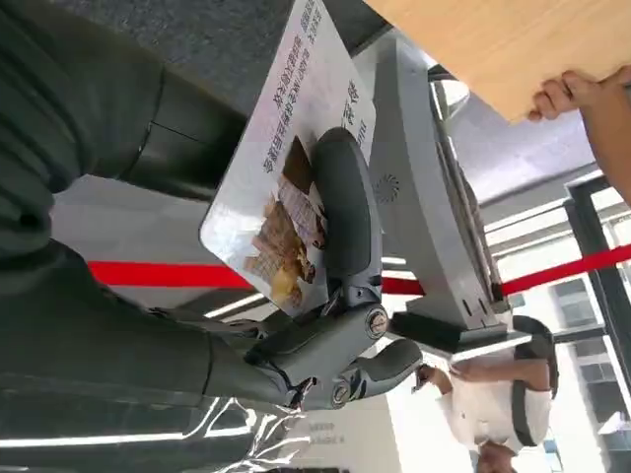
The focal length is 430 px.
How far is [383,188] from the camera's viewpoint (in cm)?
131.9

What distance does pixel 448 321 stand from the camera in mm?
1104

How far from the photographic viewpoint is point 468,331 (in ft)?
3.488

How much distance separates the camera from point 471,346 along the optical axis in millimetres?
1018

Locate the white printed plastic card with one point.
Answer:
(285,168)
